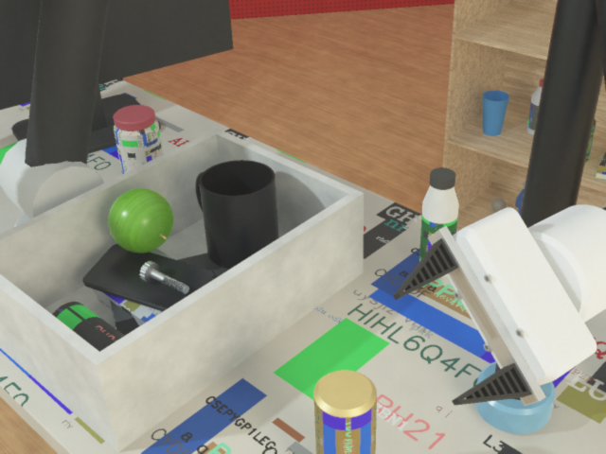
- the jar at column 136, row 136 / the mug at column 238, row 215 distance (metres): 0.303
- dist point column 474, row 47 to the bolt at column 154, row 273 (metres): 1.425
- the mug at column 238, row 215 distance from lens (metres): 0.936
- camera range to point column 93, row 294 (metres): 0.993
- estimated 3D distance, point column 93, row 294 to the phone at column 132, row 288 (metres): 0.097
- viewer distance to the bolt at column 154, row 273 (metres): 0.910
- point column 8, row 46 camera depth (metres): 1.227
- more remote of the jar at column 136, row 136 and point column 474, row 47: point column 474, row 47
